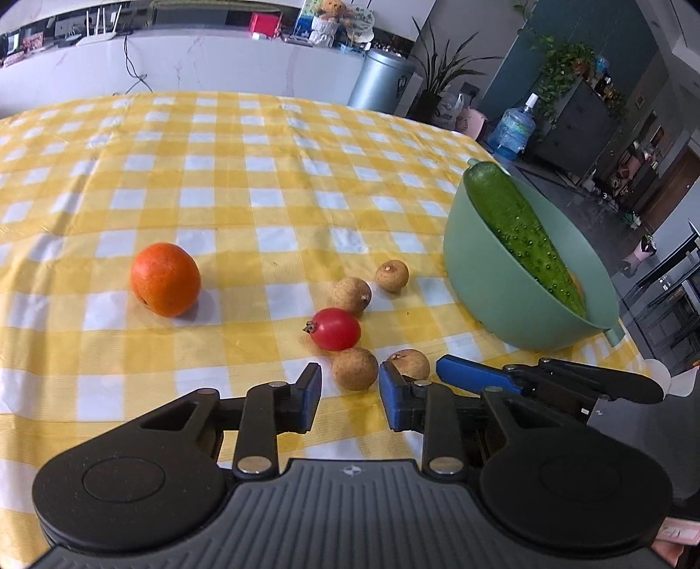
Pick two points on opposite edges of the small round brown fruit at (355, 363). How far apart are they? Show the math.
Real size ≈ 2.5 cm
Edge pixels: (355, 347), (355, 390)
Apparent size = 390 - 347 = 43 px
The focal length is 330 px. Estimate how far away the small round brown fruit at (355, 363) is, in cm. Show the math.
Depth = focal length · real size / apparent size = 330 · 2.5 / 43 = 19.2 cm
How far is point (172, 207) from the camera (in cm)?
23.2
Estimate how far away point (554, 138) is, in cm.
220.3
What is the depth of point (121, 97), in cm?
31.7
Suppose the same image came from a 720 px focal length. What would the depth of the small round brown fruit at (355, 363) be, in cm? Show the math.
Depth = focal length · real size / apparent size = 720 · 2.5 / 43 = 41.9 cm
